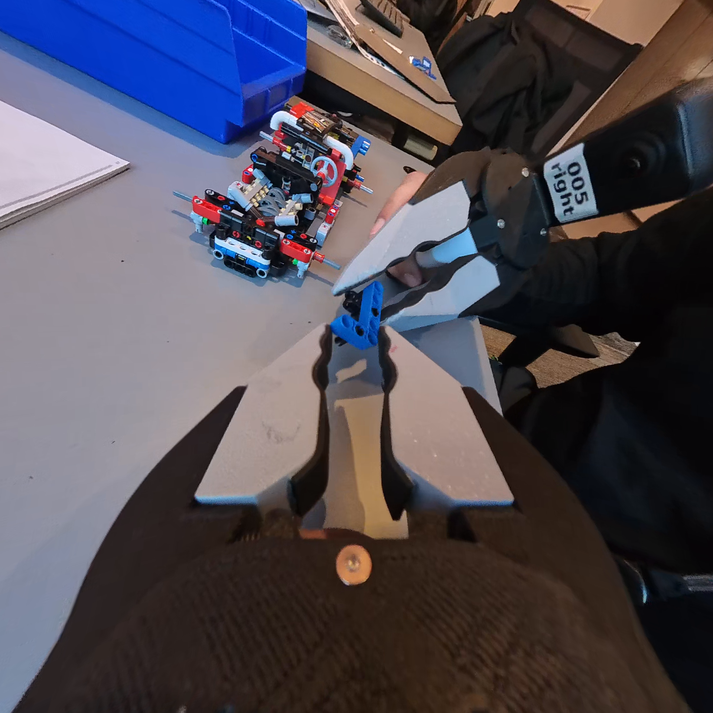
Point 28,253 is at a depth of 17.0 cm.
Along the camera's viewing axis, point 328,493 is 15.9 cm out.
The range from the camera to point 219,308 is 19.9 cm.
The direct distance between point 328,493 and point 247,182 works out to 26.8 cm.
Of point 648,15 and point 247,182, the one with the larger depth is point 648,15.
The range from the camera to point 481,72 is 85.2 cm.
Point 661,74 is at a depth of 385.4 cm.
